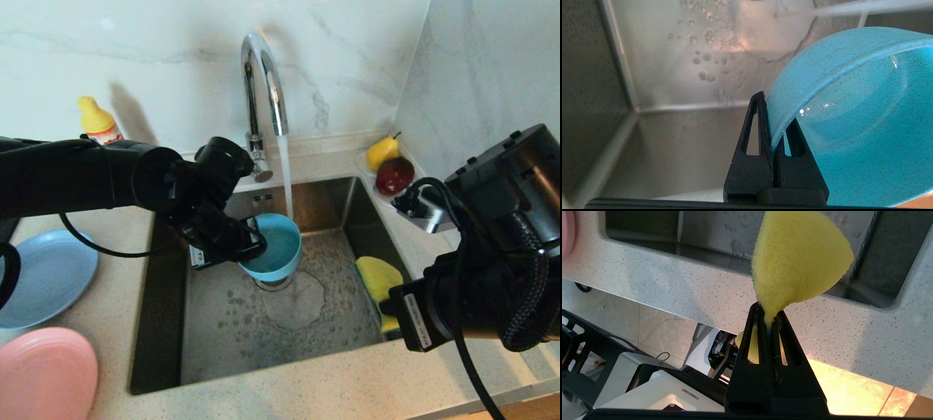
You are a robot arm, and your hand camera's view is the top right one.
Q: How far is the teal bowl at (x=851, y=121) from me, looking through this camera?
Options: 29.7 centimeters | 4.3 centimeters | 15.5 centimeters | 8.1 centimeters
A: 15.5 centimeters
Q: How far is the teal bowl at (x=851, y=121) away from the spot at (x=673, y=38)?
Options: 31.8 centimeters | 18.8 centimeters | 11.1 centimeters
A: 31.8 centimeters
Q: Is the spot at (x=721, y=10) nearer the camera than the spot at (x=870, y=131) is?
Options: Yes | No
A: No
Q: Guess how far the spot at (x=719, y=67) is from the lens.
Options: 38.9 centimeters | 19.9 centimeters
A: 38.9 centimeters
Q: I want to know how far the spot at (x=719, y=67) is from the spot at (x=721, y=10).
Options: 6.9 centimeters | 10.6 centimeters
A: 10.6 centimeters
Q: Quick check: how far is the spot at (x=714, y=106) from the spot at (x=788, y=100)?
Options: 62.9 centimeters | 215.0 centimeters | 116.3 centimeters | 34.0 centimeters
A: 34.0 centimeters
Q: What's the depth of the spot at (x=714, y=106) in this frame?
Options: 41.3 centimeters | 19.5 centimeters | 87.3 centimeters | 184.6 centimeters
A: 41.3 centimeters
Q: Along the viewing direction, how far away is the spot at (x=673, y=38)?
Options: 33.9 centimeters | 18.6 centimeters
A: 33.9 centimeters
